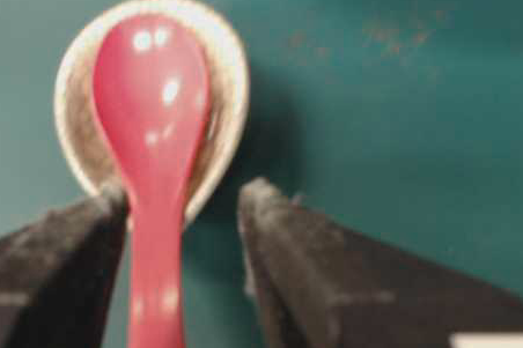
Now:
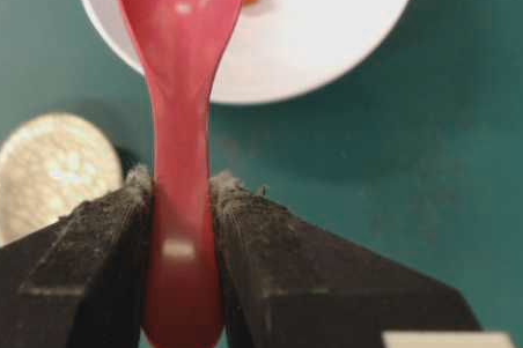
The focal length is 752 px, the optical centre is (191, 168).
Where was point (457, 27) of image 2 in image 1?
out of view
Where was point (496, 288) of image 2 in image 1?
out of view
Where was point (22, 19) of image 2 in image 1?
out of view
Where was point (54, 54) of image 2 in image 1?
out of view
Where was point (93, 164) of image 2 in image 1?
[206, 41]
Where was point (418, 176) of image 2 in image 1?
out of view
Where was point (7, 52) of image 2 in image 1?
out of view
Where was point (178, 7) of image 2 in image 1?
moved
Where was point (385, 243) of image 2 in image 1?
out of view
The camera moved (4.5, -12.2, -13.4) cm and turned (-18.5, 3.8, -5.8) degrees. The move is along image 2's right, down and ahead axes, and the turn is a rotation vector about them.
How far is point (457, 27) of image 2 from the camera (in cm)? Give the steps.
Match in image 1: out of view, so can't triangulate
Depth by eye ~ 39.4 cm
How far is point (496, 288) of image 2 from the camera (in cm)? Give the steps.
Match in image 1: out of view, so can't triangulate
Depth by eye ~ 35.9 cm
